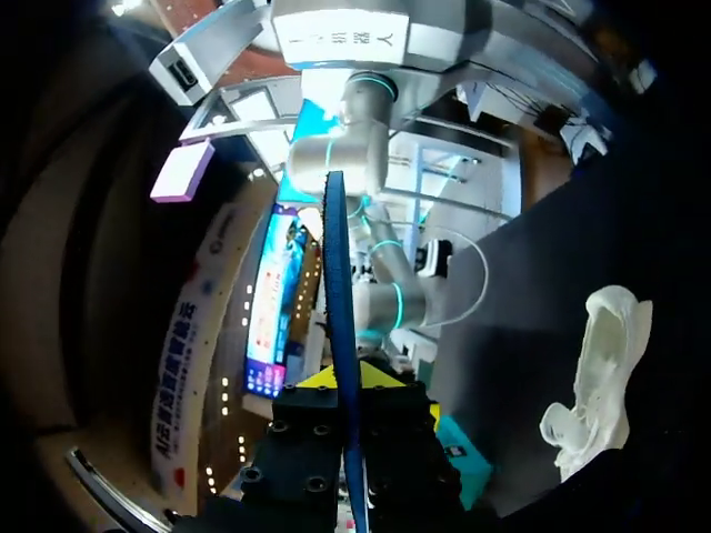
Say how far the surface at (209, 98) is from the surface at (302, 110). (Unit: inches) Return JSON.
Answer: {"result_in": 67.5}
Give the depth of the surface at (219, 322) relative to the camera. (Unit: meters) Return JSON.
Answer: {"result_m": 4.766}
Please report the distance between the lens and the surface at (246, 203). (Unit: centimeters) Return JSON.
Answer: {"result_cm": 534.4}
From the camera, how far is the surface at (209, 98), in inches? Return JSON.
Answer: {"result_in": 75.7}
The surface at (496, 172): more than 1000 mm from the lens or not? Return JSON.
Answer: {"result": true}
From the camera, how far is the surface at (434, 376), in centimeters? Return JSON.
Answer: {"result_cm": 95.1}
